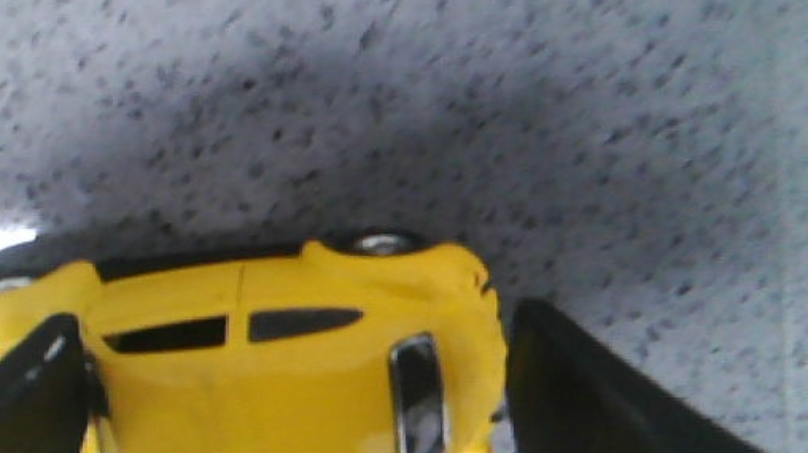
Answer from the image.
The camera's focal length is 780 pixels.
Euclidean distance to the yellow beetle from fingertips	1.0 centimetres.
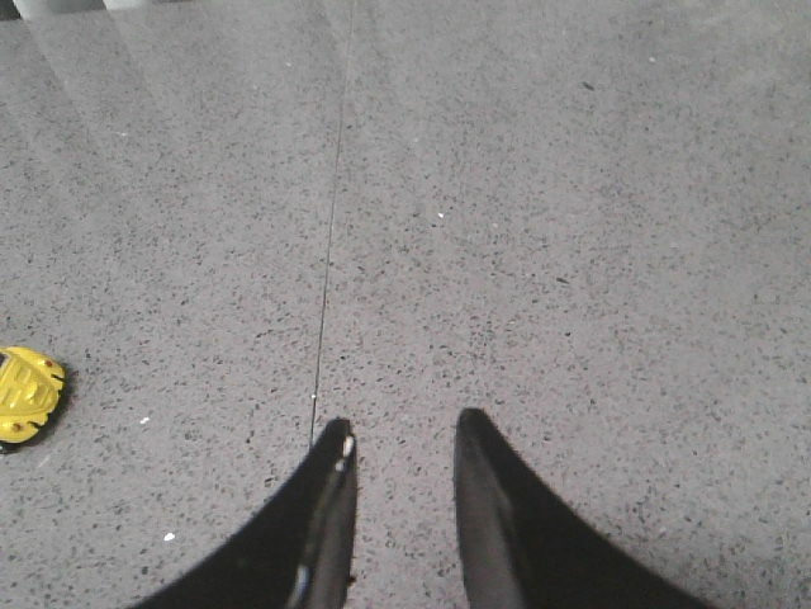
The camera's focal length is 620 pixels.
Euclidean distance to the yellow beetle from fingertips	24.5 centimetres.
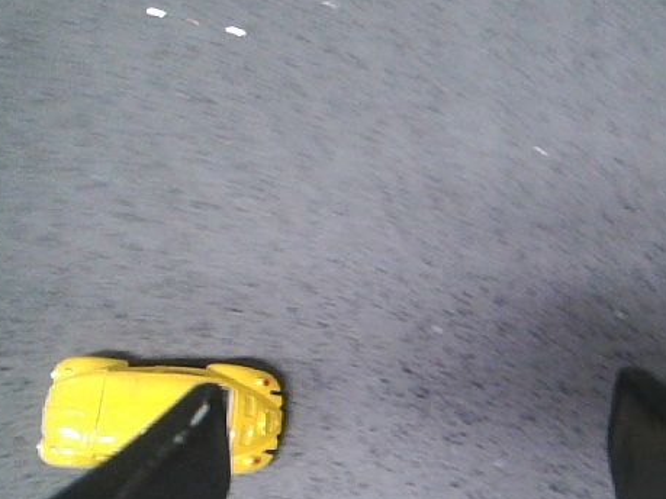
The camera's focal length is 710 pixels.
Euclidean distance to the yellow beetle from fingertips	23.4 centimetres.
